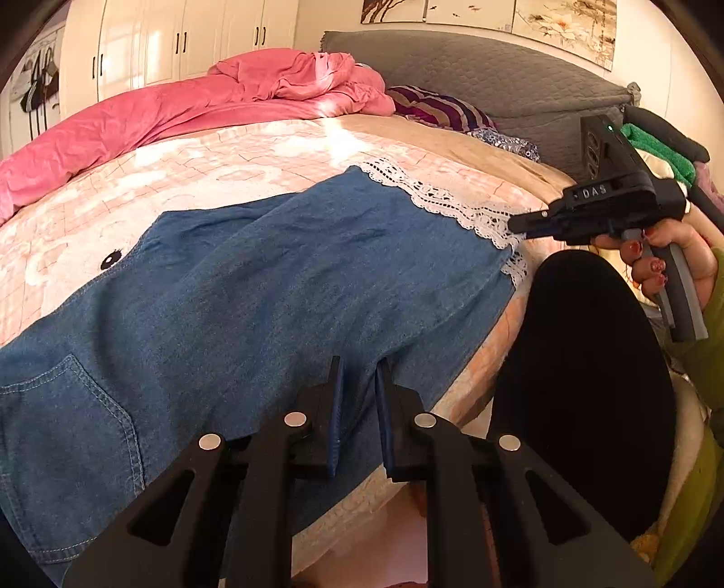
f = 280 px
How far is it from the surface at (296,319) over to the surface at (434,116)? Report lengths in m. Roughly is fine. 1.19 m or so.
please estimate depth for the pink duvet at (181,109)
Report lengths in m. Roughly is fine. 0.55 m, roughly.
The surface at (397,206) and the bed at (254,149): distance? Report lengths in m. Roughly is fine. Around 0.33 m.
